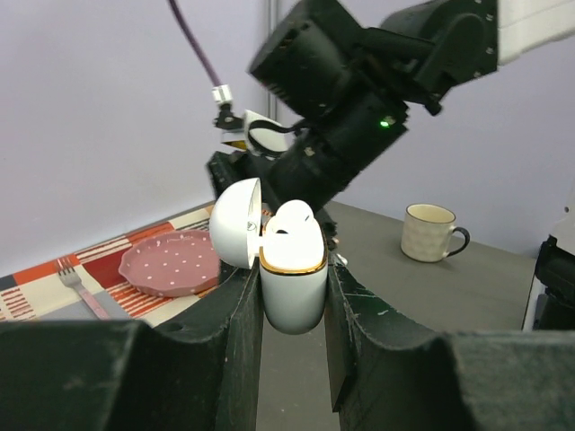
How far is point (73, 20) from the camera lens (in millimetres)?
586

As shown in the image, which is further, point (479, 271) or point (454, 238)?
point (454, 238)

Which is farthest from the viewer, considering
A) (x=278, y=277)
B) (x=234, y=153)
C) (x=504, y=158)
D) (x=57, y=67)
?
(x=504, y=158)

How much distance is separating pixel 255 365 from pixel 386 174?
2.709 ft

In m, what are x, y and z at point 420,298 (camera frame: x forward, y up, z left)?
(0.561, -0.132, -0.206)

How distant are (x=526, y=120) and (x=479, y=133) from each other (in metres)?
0.085

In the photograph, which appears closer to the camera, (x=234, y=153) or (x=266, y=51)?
(x=266, y=51)

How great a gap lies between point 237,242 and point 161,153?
75.3 cm

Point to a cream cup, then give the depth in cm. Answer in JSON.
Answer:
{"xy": [431, 232], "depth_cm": 62.9}

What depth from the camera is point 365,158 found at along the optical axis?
261 millimetres

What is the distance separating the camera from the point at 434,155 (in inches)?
31.31

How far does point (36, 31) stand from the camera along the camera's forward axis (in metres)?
0.552

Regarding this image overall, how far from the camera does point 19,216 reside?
0.601 metres

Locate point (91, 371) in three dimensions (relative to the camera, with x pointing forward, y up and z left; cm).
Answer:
(3.1, -1.4, 1.8)

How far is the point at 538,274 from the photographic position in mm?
451

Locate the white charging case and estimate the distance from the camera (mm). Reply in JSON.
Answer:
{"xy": [293, 292], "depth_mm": 106}

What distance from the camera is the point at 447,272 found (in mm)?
632

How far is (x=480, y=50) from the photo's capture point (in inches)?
9.12

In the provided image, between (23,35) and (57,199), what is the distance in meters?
0.271
